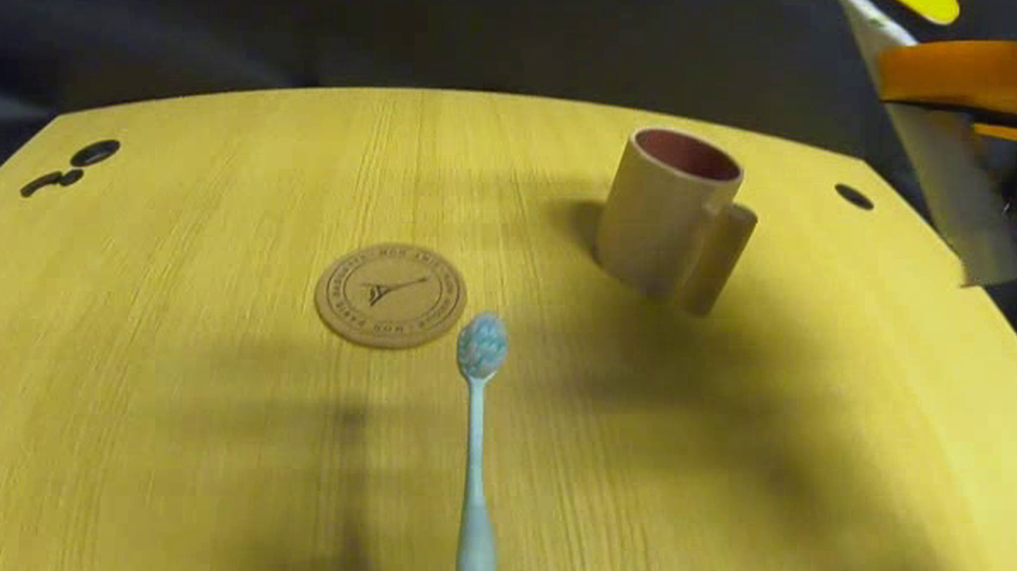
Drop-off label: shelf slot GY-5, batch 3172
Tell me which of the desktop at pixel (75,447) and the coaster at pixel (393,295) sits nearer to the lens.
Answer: desktop
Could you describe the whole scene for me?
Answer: A light wooden tabletop with a curved far edge fills most of the view, against a dark background. A pinkish-beige mug with a dark red inside stands on the right, a round brown coaster with an Eiffel Tower design lies left of centre, and a light blue toothbrush reaches in from the bottom. Orange, grey and yellow parts show at the top right.
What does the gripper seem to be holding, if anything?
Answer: A light blue toothbrush
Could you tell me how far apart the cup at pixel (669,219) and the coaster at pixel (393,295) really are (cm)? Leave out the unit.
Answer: 16.5
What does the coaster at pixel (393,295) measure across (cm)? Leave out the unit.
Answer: 8.4
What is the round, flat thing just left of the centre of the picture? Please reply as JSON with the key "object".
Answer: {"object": "coaster"}
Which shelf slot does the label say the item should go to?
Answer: GY-5
